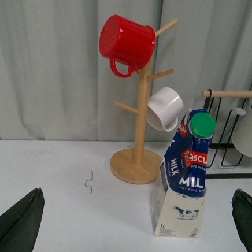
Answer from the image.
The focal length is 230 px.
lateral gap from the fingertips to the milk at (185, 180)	Right by 8 cm
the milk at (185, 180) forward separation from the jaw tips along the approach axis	15 cm
